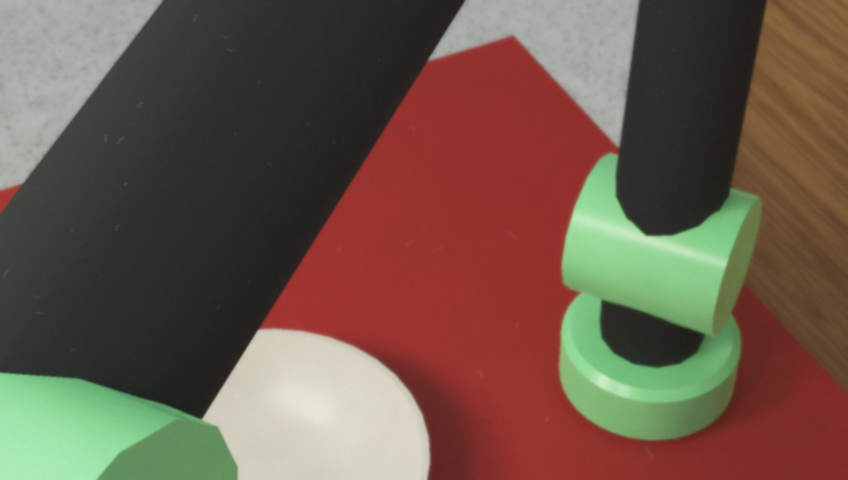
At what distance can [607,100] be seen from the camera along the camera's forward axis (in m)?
2.085

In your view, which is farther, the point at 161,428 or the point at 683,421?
the point at 683,421

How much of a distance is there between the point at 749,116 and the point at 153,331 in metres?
0.900

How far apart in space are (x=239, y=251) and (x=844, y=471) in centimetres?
48.8

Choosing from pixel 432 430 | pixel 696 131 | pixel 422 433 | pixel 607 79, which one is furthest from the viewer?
pixel 607 79

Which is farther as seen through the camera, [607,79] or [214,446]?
[607,79]

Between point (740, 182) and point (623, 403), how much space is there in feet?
1.638

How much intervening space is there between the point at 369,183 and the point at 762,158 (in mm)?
388

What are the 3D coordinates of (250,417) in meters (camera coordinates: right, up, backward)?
(-0.083, -0.085, -0.685)

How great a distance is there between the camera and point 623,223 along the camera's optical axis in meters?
0.621

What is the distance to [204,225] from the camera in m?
0.241

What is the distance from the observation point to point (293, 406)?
0.685 m

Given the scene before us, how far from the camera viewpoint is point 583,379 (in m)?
0.671

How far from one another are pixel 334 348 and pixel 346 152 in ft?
1.374

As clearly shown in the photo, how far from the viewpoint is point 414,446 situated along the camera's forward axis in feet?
2.099

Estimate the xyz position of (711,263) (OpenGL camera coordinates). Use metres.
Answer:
(0.122, -0.010, -0.607)

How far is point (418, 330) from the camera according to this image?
736mm

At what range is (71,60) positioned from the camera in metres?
2.190

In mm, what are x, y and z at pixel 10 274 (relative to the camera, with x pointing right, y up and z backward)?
(-67, -6, -231)

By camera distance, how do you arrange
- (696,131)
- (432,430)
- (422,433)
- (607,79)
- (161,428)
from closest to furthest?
(161,428)
(696,131)
(422,433)
(432,430)
(607,79)

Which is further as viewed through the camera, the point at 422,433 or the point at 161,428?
the point at 422,433

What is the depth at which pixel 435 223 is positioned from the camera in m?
0.796

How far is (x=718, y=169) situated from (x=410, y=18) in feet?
1.137
